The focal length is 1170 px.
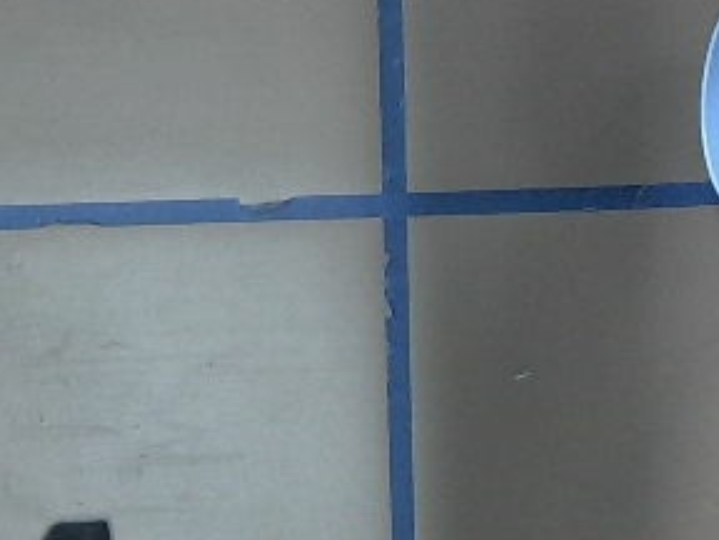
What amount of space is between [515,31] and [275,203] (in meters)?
0.118

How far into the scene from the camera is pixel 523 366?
48.5cm

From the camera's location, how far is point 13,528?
50.3 cm

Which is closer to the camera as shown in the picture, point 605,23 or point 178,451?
point 605,23

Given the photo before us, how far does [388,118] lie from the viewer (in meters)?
0.469

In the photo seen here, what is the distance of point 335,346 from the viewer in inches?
19.12

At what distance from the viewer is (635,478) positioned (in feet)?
1.612

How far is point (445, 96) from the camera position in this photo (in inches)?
18.39

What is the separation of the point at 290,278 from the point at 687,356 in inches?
6.58

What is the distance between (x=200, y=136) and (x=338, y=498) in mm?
162

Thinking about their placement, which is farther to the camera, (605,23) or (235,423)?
(235,423)

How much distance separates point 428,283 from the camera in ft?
1.575

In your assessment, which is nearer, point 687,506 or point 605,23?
point 605,23

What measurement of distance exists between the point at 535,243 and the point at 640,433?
0.302 feet

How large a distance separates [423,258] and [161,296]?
10.9 centimetres

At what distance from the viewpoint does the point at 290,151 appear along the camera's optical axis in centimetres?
47.3

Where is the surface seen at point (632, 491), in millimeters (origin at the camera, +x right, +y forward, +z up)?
(115, 492, -93)

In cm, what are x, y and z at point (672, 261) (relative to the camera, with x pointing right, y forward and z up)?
(12.8, 47.5, 0.4)

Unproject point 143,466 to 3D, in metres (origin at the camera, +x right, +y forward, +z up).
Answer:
(-0.091, 0.497, -0.083)

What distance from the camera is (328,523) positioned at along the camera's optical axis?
499 mm

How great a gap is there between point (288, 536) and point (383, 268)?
0.123 metres
